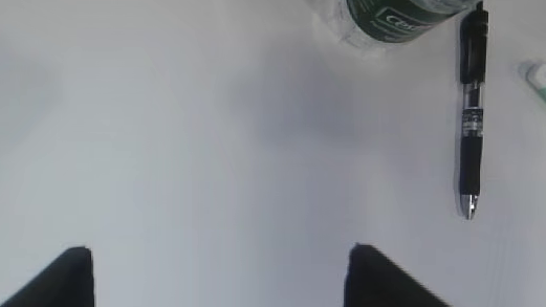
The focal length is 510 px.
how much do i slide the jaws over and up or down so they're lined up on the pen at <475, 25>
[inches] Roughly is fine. right: 7; up: 1
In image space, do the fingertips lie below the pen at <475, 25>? yes
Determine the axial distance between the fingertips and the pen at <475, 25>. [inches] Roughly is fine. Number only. 10
